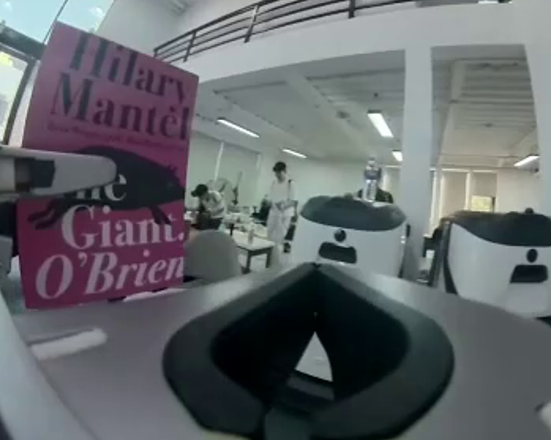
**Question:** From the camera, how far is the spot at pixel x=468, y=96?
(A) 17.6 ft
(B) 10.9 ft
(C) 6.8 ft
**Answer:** C

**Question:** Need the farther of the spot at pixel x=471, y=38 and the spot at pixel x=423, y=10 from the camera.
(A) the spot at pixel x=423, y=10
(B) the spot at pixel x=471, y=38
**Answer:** A

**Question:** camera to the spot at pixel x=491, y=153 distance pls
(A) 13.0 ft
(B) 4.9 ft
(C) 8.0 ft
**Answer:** A

